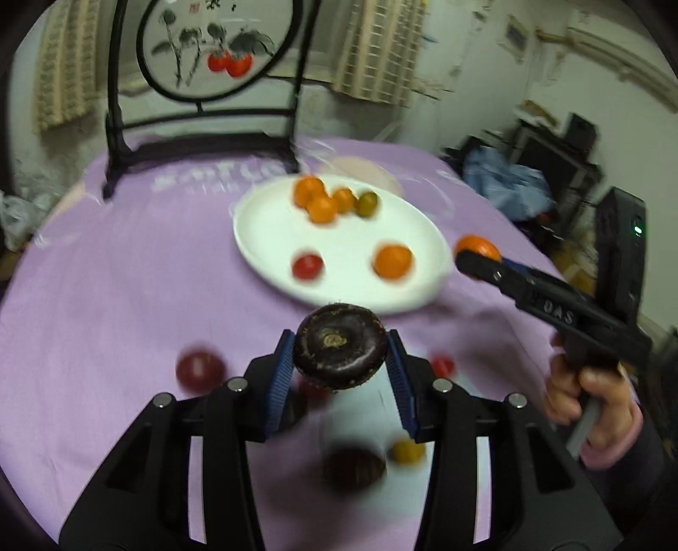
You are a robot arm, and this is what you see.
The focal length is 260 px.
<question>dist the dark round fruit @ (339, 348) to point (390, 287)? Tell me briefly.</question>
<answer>0.17 m or so.</answer>
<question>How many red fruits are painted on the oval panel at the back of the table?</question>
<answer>There are two red fruits painted on the panel.</answer>
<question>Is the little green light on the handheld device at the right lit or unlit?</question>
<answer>The little green light is lit.</answer>
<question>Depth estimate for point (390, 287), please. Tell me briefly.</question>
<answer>0.27 m from the camera.</answer>
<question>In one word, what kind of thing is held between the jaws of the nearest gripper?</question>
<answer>Fruit</answer>
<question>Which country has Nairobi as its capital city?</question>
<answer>Kenya</answer>
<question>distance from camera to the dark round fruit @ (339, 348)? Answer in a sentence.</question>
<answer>It's 0.10 m away.</answer>
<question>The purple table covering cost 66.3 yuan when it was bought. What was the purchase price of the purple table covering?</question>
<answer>66.3 yuan</answer>
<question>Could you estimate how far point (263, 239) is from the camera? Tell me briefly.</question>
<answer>0.28 m from the camera.</answer>
